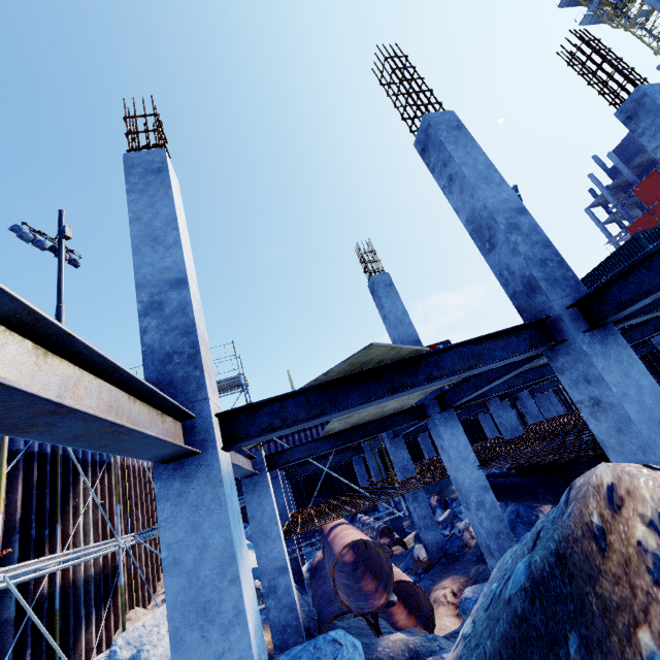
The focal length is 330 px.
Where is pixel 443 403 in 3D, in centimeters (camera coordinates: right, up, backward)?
(292, -189, -845)

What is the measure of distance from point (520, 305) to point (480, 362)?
137 cm

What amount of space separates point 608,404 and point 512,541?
5376mm

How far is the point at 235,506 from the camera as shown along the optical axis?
3.38 m

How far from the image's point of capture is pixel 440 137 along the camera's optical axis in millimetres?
5629

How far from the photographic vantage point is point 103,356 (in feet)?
5.88

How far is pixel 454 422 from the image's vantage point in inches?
338

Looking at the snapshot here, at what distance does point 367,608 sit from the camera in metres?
6.67

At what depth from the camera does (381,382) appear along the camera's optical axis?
13.0ft

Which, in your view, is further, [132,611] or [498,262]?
[132,611]

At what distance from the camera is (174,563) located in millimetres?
2830

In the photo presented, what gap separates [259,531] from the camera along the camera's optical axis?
284 inches

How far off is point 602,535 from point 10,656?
37.0 ft

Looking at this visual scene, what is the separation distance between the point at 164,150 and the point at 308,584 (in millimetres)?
15110

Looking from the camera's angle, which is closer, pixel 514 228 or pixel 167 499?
pixel 167 499

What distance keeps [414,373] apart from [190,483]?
2679mm

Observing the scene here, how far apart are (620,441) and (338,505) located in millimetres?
9250

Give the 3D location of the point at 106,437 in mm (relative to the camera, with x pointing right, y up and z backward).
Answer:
(-1282, -619, -1895)

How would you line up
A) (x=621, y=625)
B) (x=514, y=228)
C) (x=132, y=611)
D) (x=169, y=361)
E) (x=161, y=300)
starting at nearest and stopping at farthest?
(x=621, y=625)
(x=169, y=361)
(x=161, y=300)
(x=514, y=228)
(x=132, y=611)

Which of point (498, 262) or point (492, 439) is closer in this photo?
point (498, 262)

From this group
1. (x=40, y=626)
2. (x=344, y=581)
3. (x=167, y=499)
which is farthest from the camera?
(x=344, y=581)

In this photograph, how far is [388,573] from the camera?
7090mm

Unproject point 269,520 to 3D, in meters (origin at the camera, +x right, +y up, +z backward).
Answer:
(-1.34, -4.23, -7.33)
